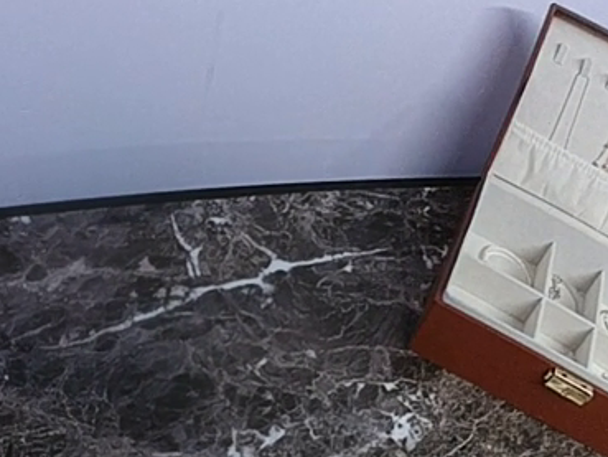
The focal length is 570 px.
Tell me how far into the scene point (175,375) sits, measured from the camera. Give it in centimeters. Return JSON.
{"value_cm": 35.6}
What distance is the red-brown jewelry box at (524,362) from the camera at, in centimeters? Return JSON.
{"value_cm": 36.9}
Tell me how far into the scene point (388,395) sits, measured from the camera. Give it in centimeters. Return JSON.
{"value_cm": 38.1}
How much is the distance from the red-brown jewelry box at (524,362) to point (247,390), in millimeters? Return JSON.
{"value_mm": 193}
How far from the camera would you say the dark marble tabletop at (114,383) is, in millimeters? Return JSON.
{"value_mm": 341}
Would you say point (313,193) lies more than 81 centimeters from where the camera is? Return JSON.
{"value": false}
